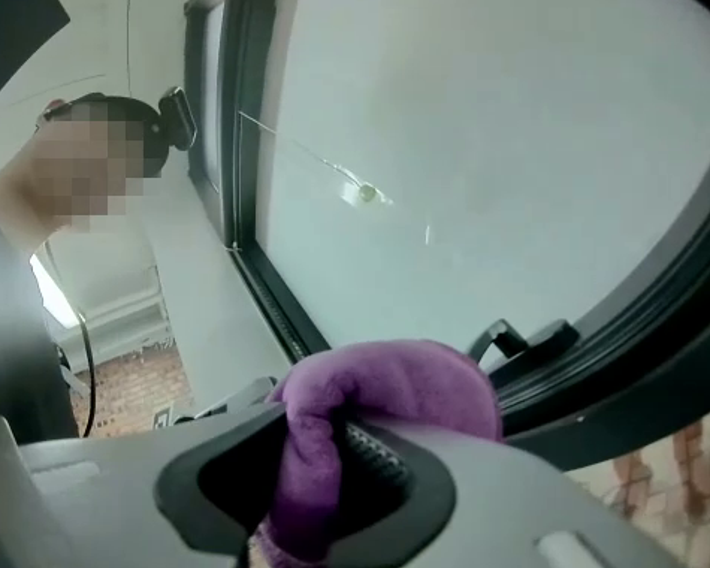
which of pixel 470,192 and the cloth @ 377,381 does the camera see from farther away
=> Pixel 470,192.
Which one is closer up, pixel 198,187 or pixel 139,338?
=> Pixel 198,187.
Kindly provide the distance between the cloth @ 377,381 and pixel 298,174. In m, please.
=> Around 0.487 m.
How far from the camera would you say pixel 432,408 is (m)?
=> Around 0.097 m.
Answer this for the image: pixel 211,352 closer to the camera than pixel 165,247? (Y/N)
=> Y.
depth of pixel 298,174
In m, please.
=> Around 0.466 m.
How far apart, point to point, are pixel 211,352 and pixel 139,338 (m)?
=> Around 1.788 m.
